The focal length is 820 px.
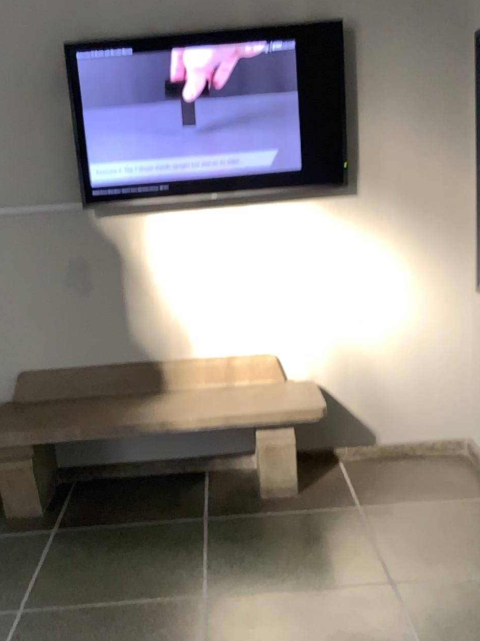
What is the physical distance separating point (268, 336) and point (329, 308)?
1.09ft

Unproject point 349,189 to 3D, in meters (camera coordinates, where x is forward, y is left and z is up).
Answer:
(4.02, -0.52, 0.62)

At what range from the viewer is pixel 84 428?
3.72 metres

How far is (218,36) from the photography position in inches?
152

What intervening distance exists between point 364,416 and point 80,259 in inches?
64.8

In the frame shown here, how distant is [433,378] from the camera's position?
423 cm

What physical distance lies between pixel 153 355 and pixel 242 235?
740 millimetres

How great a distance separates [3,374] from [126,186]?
1144mm

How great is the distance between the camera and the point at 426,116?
13.0ft

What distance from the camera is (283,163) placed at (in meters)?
3.91

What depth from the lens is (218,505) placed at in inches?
147

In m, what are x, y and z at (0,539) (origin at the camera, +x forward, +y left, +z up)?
(3.59, 1.07, -0.97)

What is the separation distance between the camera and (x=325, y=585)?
118 inches

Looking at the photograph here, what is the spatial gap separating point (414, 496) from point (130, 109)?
219cm

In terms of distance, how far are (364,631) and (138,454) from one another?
1573mm

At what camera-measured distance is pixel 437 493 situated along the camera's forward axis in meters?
3.73

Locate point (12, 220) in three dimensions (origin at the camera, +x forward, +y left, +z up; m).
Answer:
(4.02, 1.11, 0.48)

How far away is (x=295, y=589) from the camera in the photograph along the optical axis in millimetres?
2974
